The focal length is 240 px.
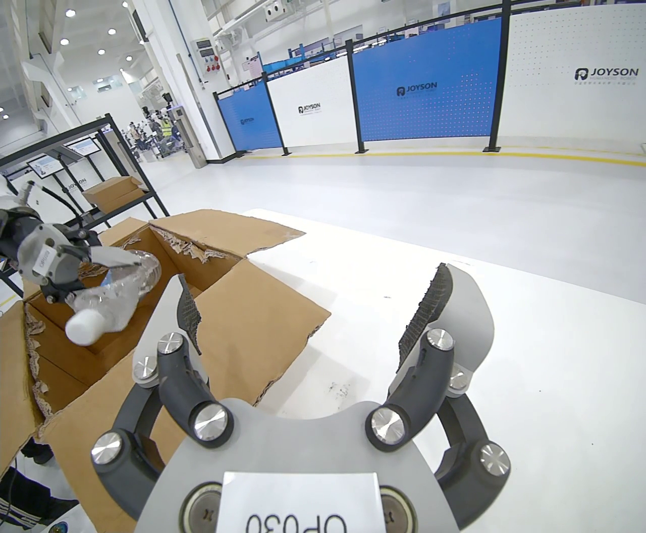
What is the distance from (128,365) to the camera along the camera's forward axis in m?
0.22

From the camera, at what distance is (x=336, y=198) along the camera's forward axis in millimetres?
2149

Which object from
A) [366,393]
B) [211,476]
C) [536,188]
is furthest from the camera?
[536,188]

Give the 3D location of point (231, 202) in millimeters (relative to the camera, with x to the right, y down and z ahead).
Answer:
(-799, -671, 2672)

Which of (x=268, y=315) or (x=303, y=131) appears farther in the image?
(x=303, y=131)

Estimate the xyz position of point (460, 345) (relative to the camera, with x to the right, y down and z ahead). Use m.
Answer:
(0.051, 0.027, 0.076)

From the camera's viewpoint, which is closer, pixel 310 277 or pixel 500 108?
pixel 310 277

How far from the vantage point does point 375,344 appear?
336 mm

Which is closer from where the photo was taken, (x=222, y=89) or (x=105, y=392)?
(x=105, y=392)

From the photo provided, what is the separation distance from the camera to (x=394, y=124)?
8.285ft

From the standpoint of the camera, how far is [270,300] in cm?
25.1

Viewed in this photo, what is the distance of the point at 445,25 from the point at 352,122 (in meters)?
1.23

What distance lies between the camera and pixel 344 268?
0.47 metres

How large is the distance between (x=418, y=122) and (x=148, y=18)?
3866mm

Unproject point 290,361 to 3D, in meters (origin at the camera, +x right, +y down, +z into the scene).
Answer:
(-0.012, 0.083, 0.208)

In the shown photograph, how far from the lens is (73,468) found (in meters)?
0.16

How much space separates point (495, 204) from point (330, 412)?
1.82 m

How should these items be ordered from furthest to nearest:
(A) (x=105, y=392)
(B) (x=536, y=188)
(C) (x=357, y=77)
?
(C) (x=357, y=77), (B) (x=536, y=188), (A) (x=105, y=392)

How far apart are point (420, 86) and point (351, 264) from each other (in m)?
2.60

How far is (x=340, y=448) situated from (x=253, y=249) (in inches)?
10.45

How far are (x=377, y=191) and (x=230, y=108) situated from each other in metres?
3.08

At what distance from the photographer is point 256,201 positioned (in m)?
2.54

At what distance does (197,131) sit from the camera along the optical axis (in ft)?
13.09
